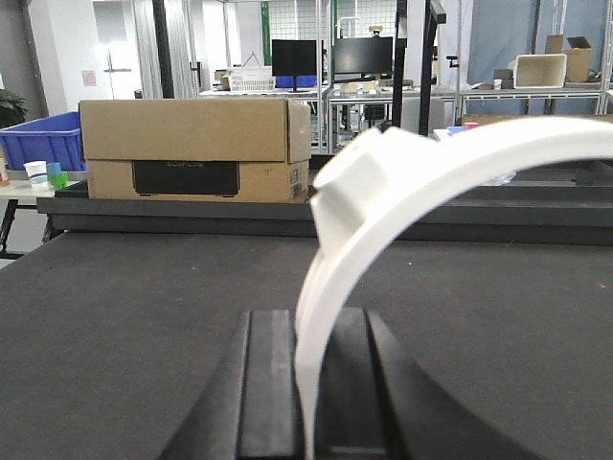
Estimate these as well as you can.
Quick check: how far is pixel (x=430, y=430) from pixel (x=596, y=422), in centimeters? Leave out the unit.
Answer:
54.2
Quick check: how far is pixel (x=357, y=249) from pixel (x=336, y=204), in centimeters? Leave out the unit.
Answer:
1.3
Quick check: how far is pixel (x=559, y=190) from pixel (x=260, y=233), in centimeters? Leave out the unit.
Answer:
69.6
Tell me the distance between the camera and pixel (x=430, y=430). Use centimeters. Leave out the unit.
Answer:
6.9
Tell me how far into the scene pixel (x=596, y=422) sits, measured from the camera. Use centimeters. Leave out the unit.
Answer:
49.5
Estimate the distance from the camera to pixel (x=336, y=204). Use centimeters. Leave out the unit.
Answer:
9.3
how much deeper in the frame is pixel (x=260, y=233) than pixel (x=448, y=172)
Use centimeters. Leave out the unit.
Answer:
94.2
Okay, pixel (x=559, y=190) versus pixel (x=357, y=249): which one's closer to the camera?
Answer:
pixel (x=357, y=249)
